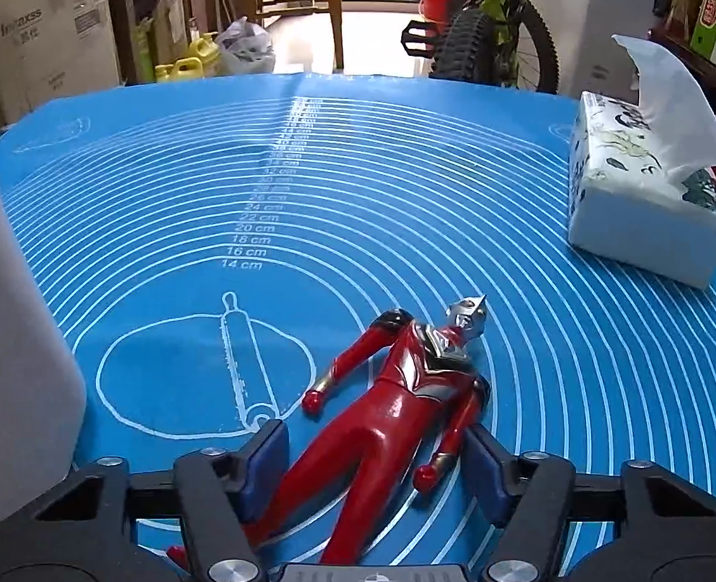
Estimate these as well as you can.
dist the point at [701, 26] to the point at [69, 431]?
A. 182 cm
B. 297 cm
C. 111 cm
C
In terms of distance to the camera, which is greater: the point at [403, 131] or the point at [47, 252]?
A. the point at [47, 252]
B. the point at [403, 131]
B
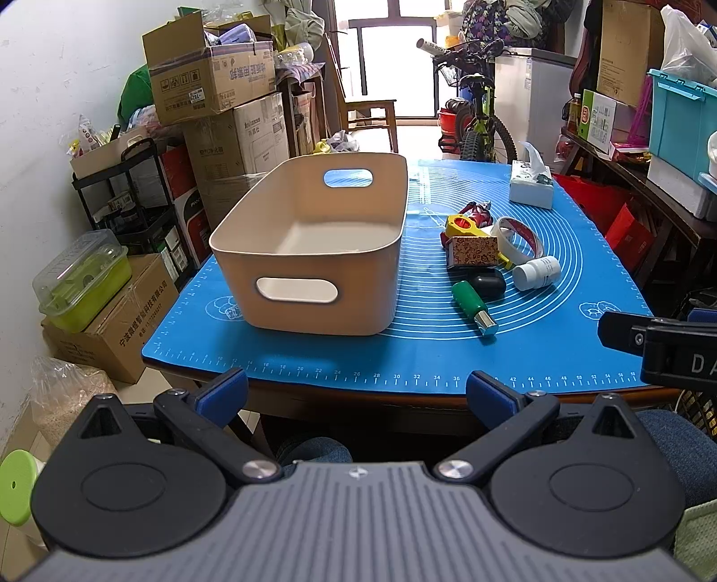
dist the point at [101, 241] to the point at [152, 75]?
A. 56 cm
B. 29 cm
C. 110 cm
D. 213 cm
A
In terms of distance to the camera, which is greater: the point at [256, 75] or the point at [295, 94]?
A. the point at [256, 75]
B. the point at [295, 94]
B
